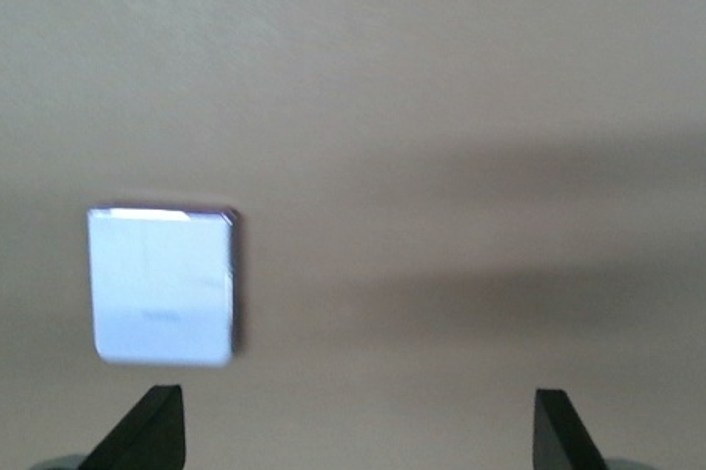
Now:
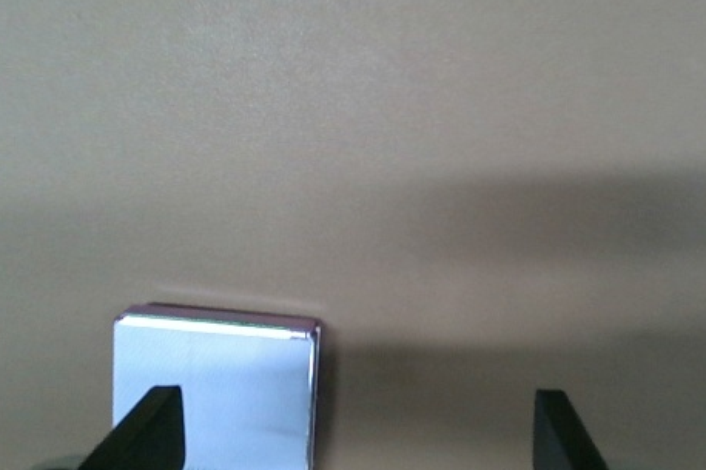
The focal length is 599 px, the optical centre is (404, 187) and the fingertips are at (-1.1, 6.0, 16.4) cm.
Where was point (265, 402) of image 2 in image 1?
[197, 264]
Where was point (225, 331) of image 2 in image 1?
[168, 218]
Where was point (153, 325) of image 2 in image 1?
[118, 217]
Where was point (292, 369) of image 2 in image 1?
[215, 240]
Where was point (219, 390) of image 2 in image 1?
[164, 257]
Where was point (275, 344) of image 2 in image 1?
[203, 224]
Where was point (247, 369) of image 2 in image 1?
[184, 241]
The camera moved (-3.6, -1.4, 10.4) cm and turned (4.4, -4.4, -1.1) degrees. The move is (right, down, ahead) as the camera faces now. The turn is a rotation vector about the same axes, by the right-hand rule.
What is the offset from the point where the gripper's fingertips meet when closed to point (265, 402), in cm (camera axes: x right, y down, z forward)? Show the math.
Same point in image 1: (197, 264)
Lens distortion: small
Without the rotation = (197, 264) rotated by (-4.4, 4.4, 1.1) degrees = (243, 305)
Shift in y = 305 − 402 = -97 px
Pixels from centre = 305 − 187 = 118 px
Depth = (focal length × move down − pixels from centre × move ahead) ÷ shift = (599 × (-1.4) − 118 × 10.4) ÷ (-97) = (-838.6 − 1227.2) ÷ (-97) = -2065.8 ÷ (-97) = 21.3 cm
Right of the camera = (x − centre x) × depth ÷ focal length = (265 − 404) × 21.3 ÷ 599 = -4.9 cm
Down from the camera = (y − centre y) × depth ÷ focal length = (402 − 187) × 21.3 ÷ 599 = 7.6 cm
From the fingertips = (right, down, depth) − fingertips = (-4.9, 7.6, 21.3) − (-1.1, 6.0, 16.4) = (-3.8, 1.6, 4.9) cm
Would closing now pinch that exact spot? no
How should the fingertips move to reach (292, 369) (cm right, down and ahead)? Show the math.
Same point in image 1: (215, 240)
Lens distortion: small
Without the rotation = (215, 240) rotated by (-4.4, 4.4, 1.1) degrees = (262, 282)
Shift in y = 282 − 369 = -87 px
Pixels from centre = 282 − 187 = 95 px
Depth = (focal length × move down − pixels from centre × move ahead) ÷ shift = (599 × (-1.4) − 95 × 10.4) ÷ (-87) = (-838.6 − 988) ÷ (-87) = -1826.6 ÷ (-87) = 21.0 cm
Right of the camera = (x − centre x) × depth ÷ focal length = (292 − 404) × 21.0 ÷ 599 = -3.9 cm
Down from the camera = (y − centre y) × depth ÷ focal length = (369 − 187) × 21.0 ÷ 599 = 6.4 cm
From the fingertips = (right, down, depth) − fingertips = (-3.9, 6.4, 21.0) − (-1.1, 6.0, 16.4) = (-2.8, 0.4, 4.6) cm
Would closing now pinch that exact spot? no
